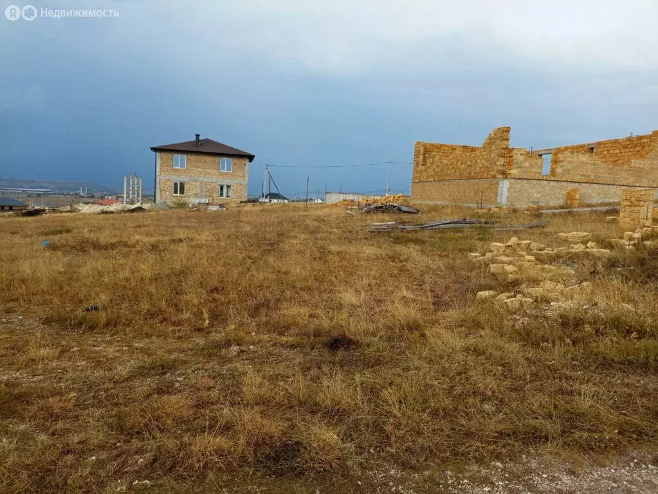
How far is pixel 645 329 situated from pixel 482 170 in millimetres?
16729

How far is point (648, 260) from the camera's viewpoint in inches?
278

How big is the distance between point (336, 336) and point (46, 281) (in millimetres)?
5504

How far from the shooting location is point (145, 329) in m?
4.97

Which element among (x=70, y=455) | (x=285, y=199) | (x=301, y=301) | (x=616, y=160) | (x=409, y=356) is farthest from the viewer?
(x=285, y=199)

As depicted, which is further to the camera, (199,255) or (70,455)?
(199,255)

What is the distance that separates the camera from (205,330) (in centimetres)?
500

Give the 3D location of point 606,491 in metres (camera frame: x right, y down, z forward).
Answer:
(1.47, 1.29, 2.15)

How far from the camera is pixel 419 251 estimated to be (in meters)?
9.70

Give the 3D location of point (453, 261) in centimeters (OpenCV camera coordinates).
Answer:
(261, 30, 853)

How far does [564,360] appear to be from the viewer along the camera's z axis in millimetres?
3680

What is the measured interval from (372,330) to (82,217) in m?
23.6

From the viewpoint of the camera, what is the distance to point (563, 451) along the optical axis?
8.04 feet

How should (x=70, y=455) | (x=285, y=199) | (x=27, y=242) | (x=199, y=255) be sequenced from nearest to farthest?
1. (x=70, y=455)
2. (x=199, y=255)
3. (x=27, y=242)
4. (x=285, y=199)

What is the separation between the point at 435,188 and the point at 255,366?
21.0 m

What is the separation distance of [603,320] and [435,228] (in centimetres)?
953

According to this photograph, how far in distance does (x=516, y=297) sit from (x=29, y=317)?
655 centimetres

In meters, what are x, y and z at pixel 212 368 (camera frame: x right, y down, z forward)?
(-1.09, 1.14, 3.80)

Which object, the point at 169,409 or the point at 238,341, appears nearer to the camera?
the point at 169,409

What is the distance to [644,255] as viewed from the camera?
7.40 metres

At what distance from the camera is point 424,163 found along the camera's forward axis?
23750mm

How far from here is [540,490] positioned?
216 centimetres

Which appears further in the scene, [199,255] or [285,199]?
[285,199]
